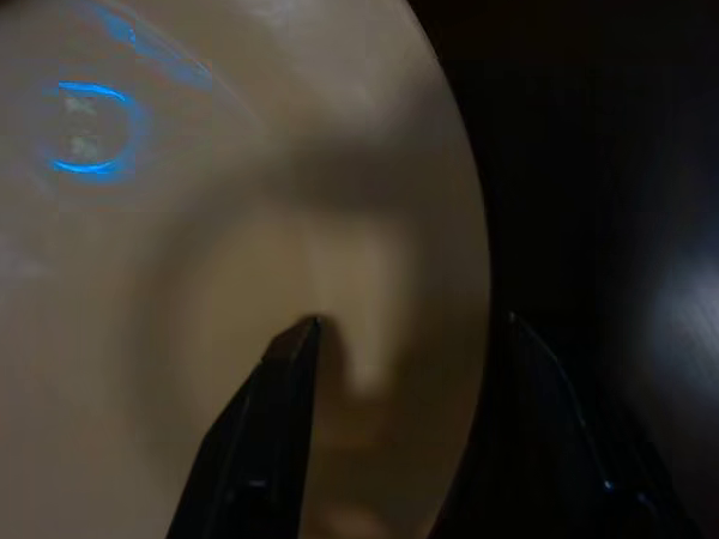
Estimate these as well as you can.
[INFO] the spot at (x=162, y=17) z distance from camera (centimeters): 10
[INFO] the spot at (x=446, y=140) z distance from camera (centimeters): 10
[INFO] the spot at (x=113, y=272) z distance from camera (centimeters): 12
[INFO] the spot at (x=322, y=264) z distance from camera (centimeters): 11
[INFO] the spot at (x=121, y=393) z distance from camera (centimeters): 12
